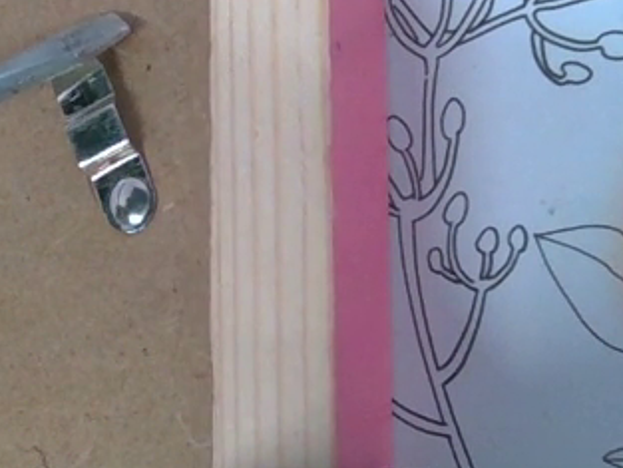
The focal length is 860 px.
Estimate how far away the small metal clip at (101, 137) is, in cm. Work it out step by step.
Actual size ≈ 2.3 cm
Endpoints: (72, 68), (140, 229)
Size in pixels = √((140 - 72)² + (229 - 68)²) = 175 px
Distance = focal length × actual size / size in pixels = 860 × 2.3 / 175 = 11.3 cm
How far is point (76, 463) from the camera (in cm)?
10.8
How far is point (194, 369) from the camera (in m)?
0.101
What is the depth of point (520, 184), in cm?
9.7
